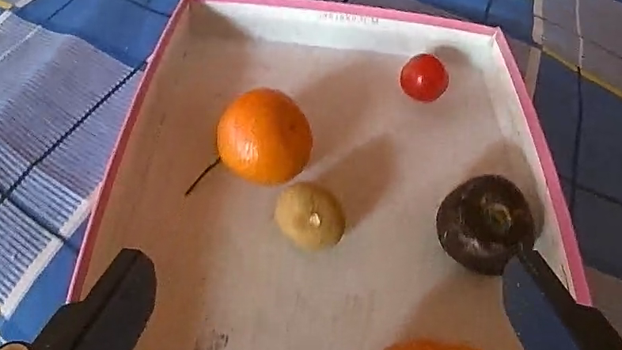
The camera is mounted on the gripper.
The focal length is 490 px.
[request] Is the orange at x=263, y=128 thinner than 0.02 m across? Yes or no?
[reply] no
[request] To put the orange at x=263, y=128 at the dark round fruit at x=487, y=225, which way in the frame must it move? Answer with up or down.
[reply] down
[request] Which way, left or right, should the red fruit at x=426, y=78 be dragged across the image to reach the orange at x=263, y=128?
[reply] left
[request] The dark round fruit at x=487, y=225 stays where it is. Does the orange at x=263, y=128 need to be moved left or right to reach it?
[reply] right
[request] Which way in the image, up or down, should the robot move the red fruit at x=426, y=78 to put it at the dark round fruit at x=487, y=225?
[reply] down
